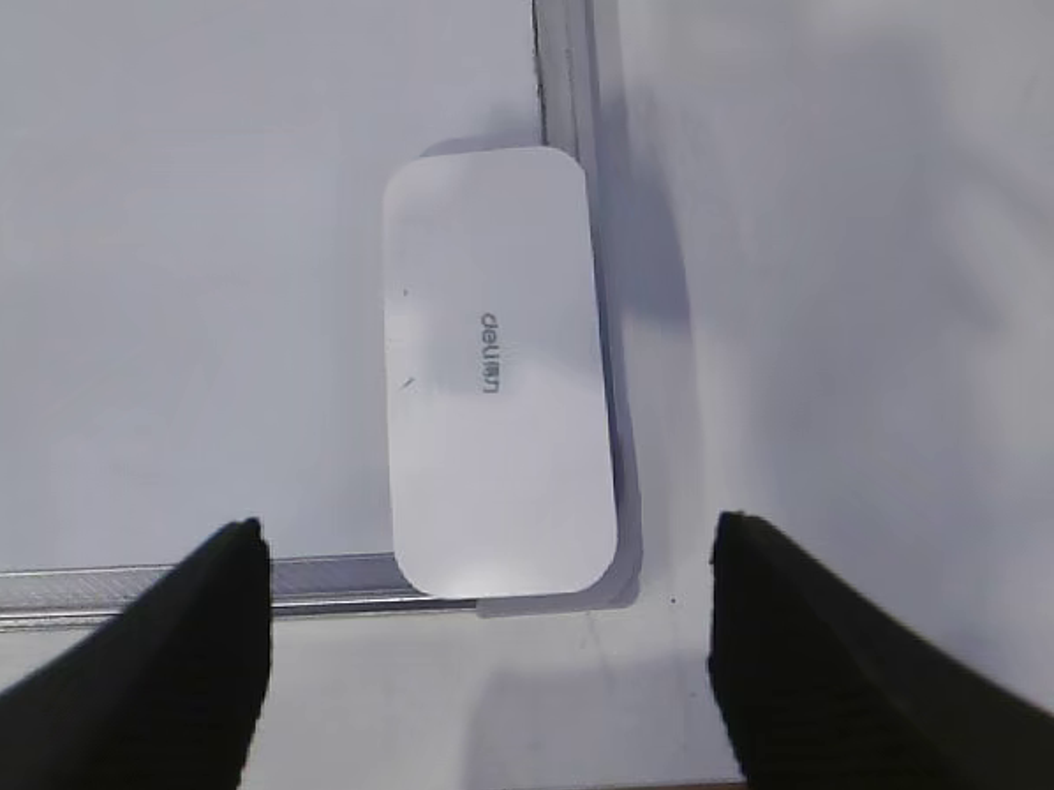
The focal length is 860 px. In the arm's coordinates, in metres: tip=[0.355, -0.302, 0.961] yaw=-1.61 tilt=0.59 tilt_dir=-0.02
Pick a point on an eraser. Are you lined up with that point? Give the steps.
Eraser: at (494, 371)
Going straight down, the gripper lands at: (483, 552)
Error right in the picture: about 0.003 m
Error up in the picture: about 0.049 m
Picture right, in the arm's axes = (cos(yaw), sin(yaw)) = (cos(-1.61), sin(-1.61)) = (-0.039, -0.999)
Picture up, in the arm's axes = (-sin(yaw), cos(yaw)) = (0.999, -0.039)
Move = error right * picture right + error up * picture up = 0.003 * (-0.039, -0.999) + 0.049 * (0.999, -0.039) = (0.049, -0.005) m
Target = tip + move = (0.355, -0.302) + (0.049, -0.005) = (0.404, -0.307) m
Length of the move = sqrt(0.049^2 + (-0.005)^2) = 0.049 m
Lined up (within 0.02 m)? 0.049 >= 0.02, so no
